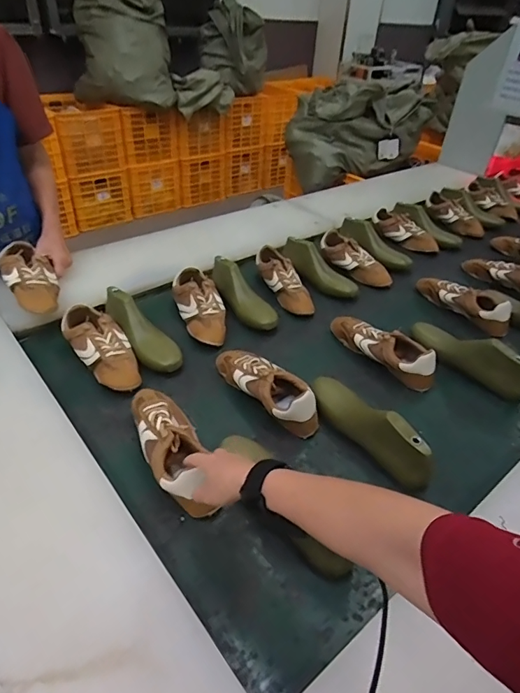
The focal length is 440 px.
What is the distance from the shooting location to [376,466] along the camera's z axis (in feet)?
2.462

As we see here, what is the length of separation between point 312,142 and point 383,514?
1910 mm

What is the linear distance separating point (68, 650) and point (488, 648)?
0.437 metres

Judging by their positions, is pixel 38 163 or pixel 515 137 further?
pixel 515 137

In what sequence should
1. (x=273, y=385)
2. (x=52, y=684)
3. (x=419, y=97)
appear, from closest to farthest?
(x=52, y=684), (x=273, y=385), (x=419, y=97)

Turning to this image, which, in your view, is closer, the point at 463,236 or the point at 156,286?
the point at 156,286

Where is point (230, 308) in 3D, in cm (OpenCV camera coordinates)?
(-7.2, -9.2, 107.2)

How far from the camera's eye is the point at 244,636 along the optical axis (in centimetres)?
54.3

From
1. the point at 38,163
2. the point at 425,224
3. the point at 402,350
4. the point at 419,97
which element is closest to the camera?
the point at 402,350

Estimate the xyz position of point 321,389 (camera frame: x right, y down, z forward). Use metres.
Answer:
(0.118, 0.082, 0.847)

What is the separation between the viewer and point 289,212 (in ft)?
4.986

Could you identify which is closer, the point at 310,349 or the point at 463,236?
the point at 310,349

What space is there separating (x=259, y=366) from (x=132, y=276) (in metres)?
0.456

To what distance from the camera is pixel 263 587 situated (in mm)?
591

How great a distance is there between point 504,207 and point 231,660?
1856mm

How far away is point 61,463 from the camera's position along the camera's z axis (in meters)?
0.663

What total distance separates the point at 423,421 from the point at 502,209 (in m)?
1.309

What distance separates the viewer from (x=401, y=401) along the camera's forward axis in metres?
0.895

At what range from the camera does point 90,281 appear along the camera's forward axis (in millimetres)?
1084

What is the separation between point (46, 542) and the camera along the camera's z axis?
1.894ft

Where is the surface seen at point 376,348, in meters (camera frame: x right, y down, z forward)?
(0.246, 0.005, 0.937)

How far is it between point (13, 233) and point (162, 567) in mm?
858

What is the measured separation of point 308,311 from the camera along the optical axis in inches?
43.21
